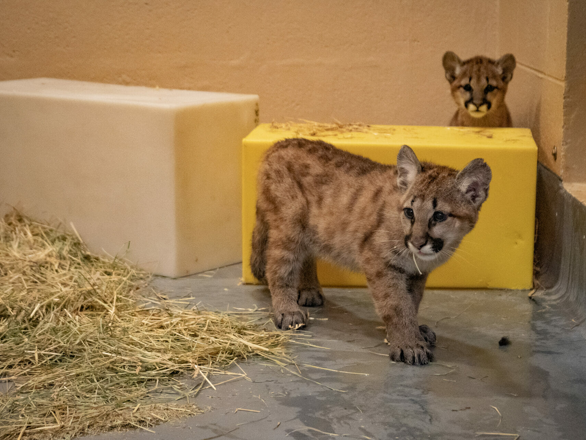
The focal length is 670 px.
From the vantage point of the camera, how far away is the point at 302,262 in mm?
4570

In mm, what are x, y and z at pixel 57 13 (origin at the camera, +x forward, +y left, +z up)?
(6911, 2405, 2106)

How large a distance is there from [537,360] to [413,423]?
1071 mm

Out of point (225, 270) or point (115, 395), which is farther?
point (225, 270)

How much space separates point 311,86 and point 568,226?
3.24 m

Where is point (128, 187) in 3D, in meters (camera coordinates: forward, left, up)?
(5.25, 1.27, 0.25)

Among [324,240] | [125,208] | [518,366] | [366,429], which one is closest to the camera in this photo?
[366,429]

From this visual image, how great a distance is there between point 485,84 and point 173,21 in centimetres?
319

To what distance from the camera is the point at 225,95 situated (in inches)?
221

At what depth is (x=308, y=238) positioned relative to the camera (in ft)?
14.6

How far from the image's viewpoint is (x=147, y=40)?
273 inches

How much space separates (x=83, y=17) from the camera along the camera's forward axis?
22.6ft

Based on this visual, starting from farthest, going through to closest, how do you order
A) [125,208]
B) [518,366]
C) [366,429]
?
1. [125,208]
2. [518,366]
3. [366,429]

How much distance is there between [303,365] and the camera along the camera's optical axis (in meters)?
3.73

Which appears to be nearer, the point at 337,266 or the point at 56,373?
the point at 56,373

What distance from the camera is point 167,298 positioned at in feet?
15.5

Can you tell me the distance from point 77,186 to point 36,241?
541 mm

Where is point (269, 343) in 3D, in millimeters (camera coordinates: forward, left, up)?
(3965, 139, -725)

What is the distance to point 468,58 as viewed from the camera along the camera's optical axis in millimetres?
6884

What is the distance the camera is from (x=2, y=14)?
6906 mm

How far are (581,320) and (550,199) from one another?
3.86 feet

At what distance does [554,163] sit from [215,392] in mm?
3108
